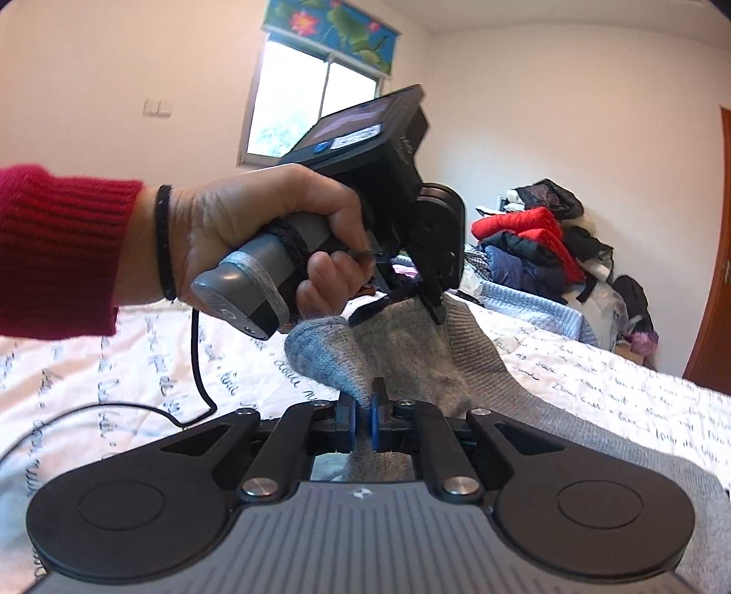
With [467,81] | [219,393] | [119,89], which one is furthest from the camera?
[467,81]

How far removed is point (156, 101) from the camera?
141.1 cm

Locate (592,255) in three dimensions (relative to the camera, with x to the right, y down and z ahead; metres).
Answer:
(1.317, -0.279, 1.628)

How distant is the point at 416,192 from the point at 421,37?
344.7 centimetres

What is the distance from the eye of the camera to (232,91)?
1.700m

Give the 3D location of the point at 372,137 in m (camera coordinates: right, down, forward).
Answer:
(0.005, -0.088, 0.165)

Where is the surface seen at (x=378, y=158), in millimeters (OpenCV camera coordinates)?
(8, -76, 166)

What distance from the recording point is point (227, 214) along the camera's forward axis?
144 mm

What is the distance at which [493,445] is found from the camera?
69mm

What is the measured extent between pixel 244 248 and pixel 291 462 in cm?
10.8

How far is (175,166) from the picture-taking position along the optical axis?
164.7 cm

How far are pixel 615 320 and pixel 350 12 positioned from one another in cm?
286.9

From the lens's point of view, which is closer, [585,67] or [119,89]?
[119,89]

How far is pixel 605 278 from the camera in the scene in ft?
5.336

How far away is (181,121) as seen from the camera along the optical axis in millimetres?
1565

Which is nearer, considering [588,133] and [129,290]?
[129,290]

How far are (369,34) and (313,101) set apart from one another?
85.9 cm

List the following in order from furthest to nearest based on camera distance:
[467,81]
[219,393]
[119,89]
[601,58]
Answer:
[467,81] → [601,58] → [119,89] → [219,393]

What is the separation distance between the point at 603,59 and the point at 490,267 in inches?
80.05

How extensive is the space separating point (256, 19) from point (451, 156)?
6.263 ft

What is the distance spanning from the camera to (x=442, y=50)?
2.544 metres

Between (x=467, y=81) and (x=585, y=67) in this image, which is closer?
(x=585, y=67)

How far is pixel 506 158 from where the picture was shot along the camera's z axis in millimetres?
2329
